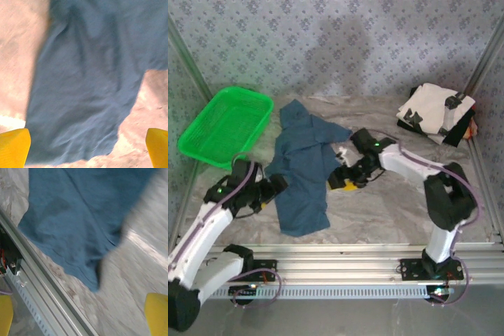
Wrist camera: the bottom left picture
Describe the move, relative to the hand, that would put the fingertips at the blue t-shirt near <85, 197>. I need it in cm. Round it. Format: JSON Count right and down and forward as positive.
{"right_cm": 1, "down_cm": -3, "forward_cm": 12}
